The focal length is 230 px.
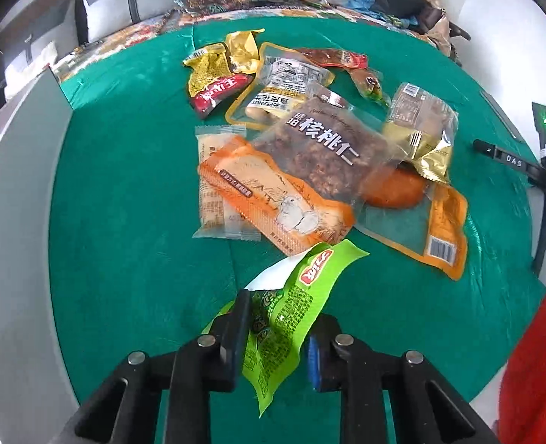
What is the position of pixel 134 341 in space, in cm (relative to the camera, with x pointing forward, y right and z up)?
(12.3, -9.5, -8.0)

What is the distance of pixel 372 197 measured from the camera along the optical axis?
6.37 inches

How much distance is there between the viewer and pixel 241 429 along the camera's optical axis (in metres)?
0.104

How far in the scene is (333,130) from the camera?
155 millimetres

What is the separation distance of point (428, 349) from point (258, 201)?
169mm

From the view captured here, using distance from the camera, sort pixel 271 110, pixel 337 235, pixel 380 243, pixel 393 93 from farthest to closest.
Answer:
pixel 393 93 > pixel 271 110 > pixel 380 243 > pixel 337 235

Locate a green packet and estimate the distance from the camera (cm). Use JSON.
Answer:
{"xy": [286, 317], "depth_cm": 9.2}

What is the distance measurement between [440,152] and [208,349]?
0.678ft

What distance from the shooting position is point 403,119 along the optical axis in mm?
170

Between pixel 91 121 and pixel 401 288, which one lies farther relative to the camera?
pixel 91 121

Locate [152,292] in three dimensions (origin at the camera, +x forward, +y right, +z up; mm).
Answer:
(139, -83, -47)

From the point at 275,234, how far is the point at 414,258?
11.2cm

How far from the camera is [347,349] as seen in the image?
0.068m

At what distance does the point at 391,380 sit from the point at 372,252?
0.111 meters

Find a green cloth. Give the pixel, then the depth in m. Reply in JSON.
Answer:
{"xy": [119, 241], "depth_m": 0.152}

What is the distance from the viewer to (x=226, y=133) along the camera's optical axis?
0.607 feet

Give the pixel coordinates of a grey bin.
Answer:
(13,203)

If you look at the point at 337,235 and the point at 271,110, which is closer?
the point at 337,235

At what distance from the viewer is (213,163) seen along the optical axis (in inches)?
6.42

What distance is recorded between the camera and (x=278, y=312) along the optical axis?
0.310ft
